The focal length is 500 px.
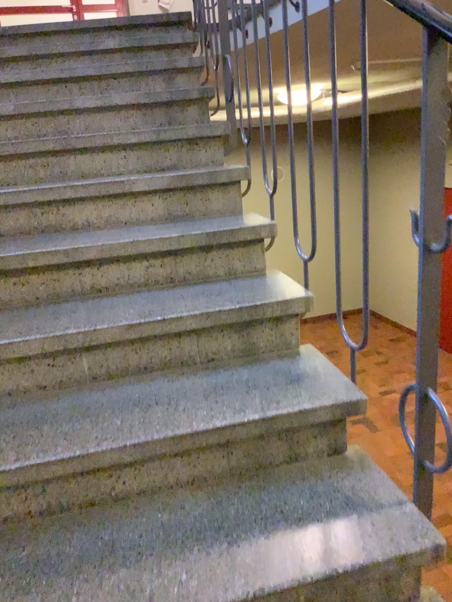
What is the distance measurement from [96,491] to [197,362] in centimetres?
43

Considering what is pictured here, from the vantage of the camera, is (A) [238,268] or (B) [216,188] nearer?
(A) [238,268]

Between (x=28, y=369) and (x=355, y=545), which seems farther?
(x=28, y=369)

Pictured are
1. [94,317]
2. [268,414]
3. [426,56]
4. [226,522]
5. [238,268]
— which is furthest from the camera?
[238,268]

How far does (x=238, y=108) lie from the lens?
1950mm

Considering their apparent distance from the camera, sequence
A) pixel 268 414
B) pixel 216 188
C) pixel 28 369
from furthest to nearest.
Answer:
pixel 216 188
pixel 28 369
pixel 268 414

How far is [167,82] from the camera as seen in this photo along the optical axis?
2379 millimetres

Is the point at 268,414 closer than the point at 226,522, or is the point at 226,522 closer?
the point at 226,522

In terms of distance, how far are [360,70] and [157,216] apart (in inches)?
34.1

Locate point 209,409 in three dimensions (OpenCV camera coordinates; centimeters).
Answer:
(-4, 27, 116)

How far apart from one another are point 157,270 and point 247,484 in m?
0.74

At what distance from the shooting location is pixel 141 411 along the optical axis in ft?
3.88

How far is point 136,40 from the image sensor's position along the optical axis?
2.71 metres

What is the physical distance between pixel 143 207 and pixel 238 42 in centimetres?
71

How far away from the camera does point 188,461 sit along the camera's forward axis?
45.8 inches

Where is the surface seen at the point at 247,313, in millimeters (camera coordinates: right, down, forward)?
(60, 50, 1364)

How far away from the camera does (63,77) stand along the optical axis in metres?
2.51

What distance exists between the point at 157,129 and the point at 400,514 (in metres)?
1.74

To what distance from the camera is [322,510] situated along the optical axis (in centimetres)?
106

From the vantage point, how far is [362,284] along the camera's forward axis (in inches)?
48.7

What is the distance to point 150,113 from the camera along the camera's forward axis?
2.30 metres

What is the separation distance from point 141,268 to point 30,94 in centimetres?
133

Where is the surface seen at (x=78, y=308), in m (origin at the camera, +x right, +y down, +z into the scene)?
(-0.44, 0.04, 1.49)
